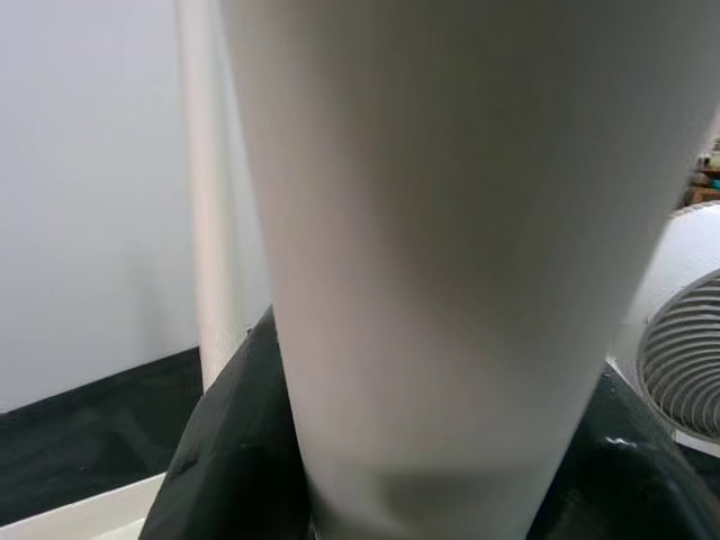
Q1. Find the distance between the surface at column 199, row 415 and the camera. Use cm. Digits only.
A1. 6.3

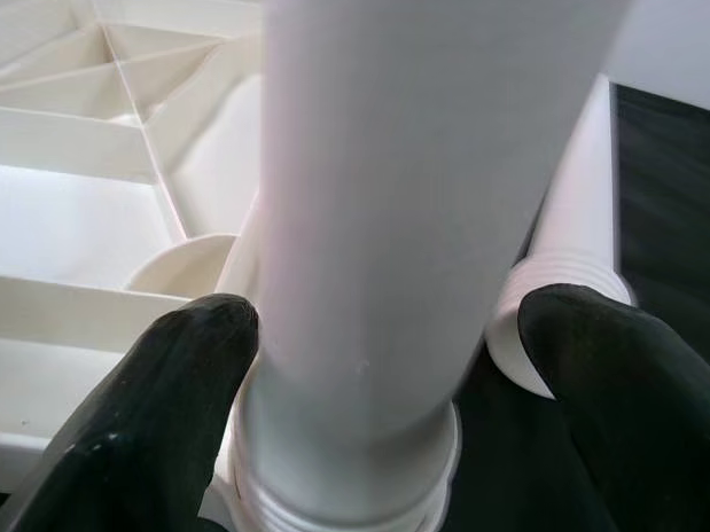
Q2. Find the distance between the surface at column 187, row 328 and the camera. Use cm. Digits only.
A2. 7.4

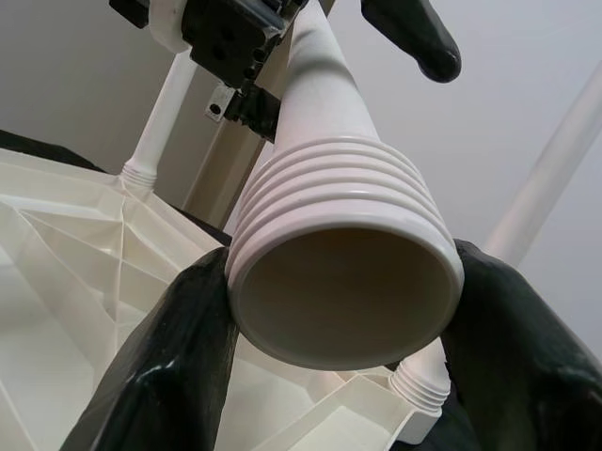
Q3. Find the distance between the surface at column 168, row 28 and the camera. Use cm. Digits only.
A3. 14.7

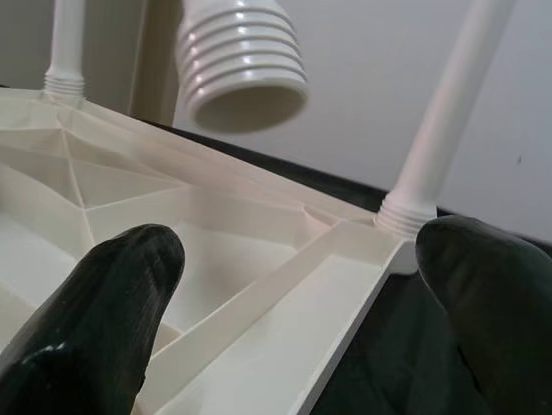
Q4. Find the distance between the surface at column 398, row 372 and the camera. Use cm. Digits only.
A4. 23.6

